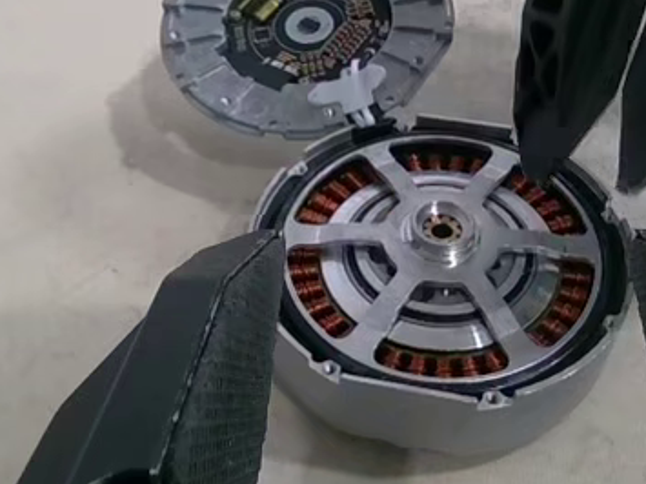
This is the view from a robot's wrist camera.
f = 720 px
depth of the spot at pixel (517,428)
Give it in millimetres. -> 151mm
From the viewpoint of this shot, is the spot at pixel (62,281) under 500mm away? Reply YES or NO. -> YES
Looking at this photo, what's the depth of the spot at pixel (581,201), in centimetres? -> 16.9cm
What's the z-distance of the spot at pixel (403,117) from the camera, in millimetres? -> 185mm
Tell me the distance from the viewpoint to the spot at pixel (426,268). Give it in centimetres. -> 16.1cm
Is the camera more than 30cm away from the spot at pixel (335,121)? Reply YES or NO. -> NO
